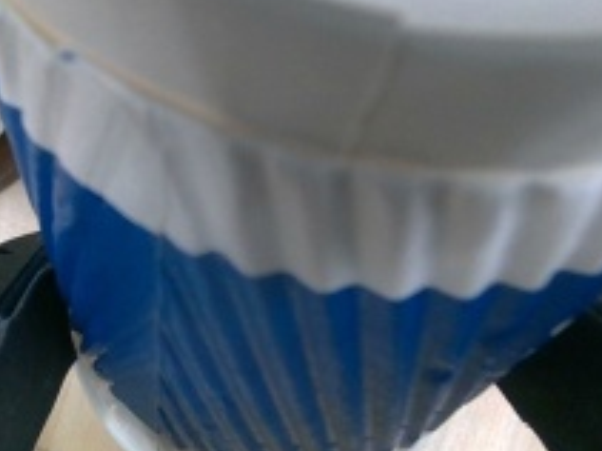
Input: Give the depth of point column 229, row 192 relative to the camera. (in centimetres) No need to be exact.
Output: 4 centimetres
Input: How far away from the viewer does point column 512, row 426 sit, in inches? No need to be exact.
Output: 9 inches
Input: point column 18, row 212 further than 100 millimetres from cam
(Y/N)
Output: Y
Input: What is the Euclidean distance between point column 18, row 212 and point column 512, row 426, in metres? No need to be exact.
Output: 0.19 metres
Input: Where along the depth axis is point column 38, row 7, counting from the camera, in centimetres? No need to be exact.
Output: 4 centimetres
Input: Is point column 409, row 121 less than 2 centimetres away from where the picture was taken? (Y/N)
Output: N
